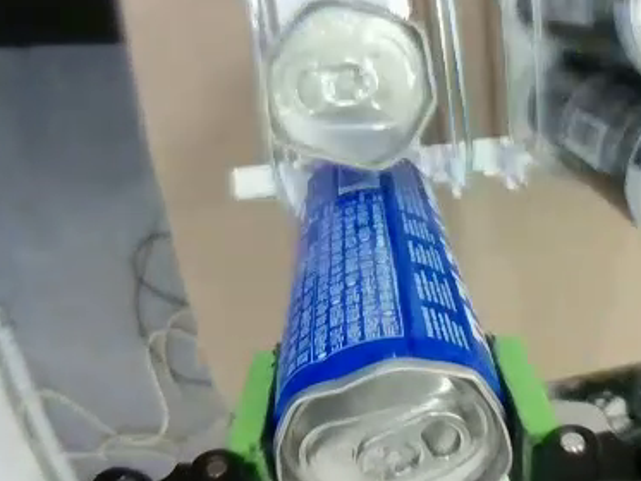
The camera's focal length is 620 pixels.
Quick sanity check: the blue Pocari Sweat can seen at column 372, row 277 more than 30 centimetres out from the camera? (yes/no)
No.
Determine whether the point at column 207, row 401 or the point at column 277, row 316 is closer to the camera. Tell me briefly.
The point at column 277, row 316 is the nearer one.
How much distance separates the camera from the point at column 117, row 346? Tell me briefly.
It's about 143.2 centimetres away.
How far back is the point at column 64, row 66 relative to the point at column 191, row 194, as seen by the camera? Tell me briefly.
Depth difference is 85.8 centimetres.
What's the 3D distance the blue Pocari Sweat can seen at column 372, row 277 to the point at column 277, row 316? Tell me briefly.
~23.7 centimetres
